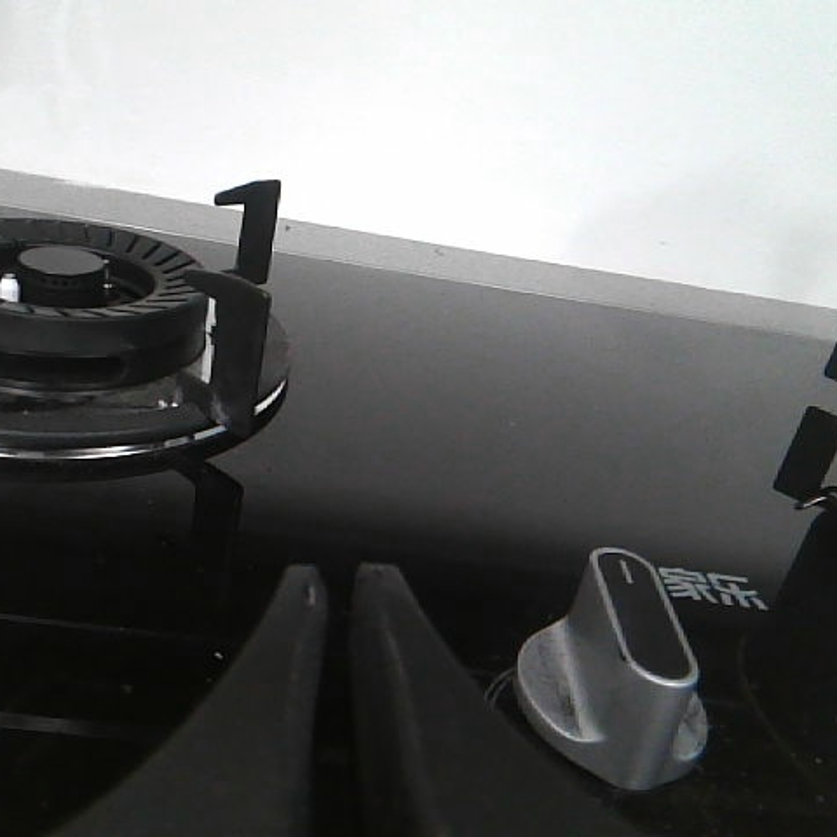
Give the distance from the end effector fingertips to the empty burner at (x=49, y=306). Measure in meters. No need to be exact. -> About 0.22 m.
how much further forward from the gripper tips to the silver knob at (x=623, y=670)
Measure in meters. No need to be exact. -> About 0.04 m.
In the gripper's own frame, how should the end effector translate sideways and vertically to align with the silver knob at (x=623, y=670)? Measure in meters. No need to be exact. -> Right 0.06 m, down 0.04 m.
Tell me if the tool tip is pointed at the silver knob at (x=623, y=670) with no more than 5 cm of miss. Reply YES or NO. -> NO.
